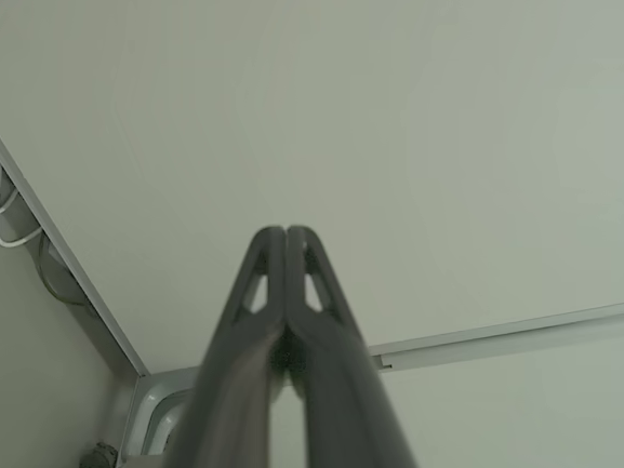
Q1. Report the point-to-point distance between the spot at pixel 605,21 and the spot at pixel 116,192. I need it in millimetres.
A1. Estimated: 647 millimetres.

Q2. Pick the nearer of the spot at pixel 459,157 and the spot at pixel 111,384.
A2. I'd say the spot at pixel 459,157.

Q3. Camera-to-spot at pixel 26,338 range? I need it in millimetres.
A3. That's 770 millimetres.

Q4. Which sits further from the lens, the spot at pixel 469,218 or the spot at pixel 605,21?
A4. That's the spot at pixel 469,218.

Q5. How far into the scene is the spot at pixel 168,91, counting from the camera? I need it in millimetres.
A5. Close to 637 millimetres.

